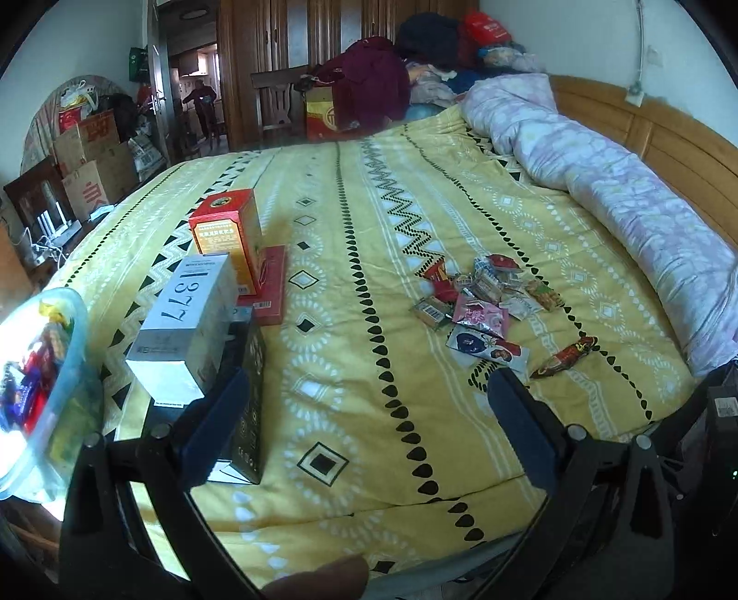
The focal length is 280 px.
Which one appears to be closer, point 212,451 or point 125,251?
point 212,451

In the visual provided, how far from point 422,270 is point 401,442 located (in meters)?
0.30

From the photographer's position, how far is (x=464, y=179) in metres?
0.77

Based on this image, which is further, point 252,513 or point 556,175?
point 556,175

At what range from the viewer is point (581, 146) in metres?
0.57

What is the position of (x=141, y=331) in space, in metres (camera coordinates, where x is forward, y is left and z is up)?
(0.184, 0.189, -0.032)

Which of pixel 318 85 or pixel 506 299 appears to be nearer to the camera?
pixel 506 299

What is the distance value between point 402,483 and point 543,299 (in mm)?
362

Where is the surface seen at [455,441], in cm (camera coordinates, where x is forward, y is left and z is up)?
(24.4, -9.1, -14.7)

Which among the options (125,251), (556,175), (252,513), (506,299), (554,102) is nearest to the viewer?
(252,513)

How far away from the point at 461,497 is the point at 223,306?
0.986 feet

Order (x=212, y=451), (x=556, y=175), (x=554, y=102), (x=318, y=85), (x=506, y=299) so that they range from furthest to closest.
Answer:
1. (x=318, y=85)
2. (x=554, y=102)
3. (x=556, y=175)
4. (x=506, y=299)
5. (x=212, y=451)

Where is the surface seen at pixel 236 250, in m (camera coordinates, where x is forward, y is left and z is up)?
(0.339, 0.166, 0.056)

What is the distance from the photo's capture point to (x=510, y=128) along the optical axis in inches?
29.37

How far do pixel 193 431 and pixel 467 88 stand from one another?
173.3cm

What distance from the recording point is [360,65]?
122.1 cm

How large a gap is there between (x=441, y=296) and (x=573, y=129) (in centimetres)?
76.4

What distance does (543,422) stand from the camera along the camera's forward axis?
0.07 meters

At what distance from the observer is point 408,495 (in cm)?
20.9

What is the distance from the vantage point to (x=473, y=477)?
0.21 m

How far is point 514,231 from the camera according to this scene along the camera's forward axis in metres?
0.56

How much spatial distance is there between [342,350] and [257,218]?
0.22m

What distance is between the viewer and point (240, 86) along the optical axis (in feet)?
4.87
